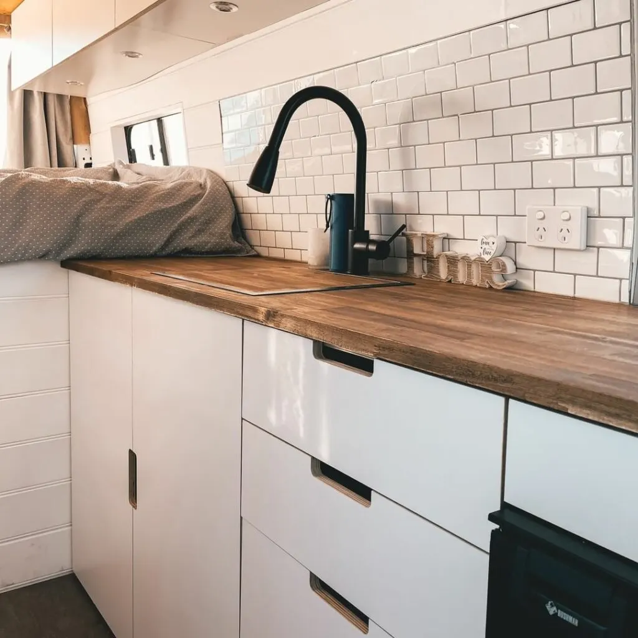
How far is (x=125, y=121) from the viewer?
3301mm

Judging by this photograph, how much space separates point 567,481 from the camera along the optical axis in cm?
63

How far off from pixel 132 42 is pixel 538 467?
2.25 meters

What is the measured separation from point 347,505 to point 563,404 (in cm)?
42

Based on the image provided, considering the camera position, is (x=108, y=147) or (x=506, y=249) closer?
(x=506, y=249)

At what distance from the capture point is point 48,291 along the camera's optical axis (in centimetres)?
198

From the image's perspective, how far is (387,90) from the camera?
1.69 metres

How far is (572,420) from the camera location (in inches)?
24.4

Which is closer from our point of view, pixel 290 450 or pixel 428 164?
pixel 290 450

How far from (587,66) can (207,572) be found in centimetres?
127

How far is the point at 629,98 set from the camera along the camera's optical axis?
1.19 m

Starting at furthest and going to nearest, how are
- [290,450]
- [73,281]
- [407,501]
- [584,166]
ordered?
1. [73,281]
2. [584,166]
3. [290,450]
4. [407,501]

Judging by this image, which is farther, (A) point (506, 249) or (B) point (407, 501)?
(A) point (506, 249)

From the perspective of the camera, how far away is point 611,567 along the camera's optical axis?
57cm

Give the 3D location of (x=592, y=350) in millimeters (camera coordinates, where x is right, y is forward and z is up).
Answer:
(346, 803, -40)

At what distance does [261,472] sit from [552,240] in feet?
2.52

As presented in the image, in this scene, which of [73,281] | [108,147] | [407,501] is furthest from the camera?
[108,147]

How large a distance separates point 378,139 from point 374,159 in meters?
0.06

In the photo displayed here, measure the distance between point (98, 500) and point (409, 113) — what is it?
1412 mm

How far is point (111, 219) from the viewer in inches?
80.0

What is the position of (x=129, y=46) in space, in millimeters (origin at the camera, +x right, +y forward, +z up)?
(-720, 2416, 1035)

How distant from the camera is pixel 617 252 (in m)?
1.25

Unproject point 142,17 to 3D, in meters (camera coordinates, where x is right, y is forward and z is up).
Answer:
(-0.56, 2.02, 0.96)
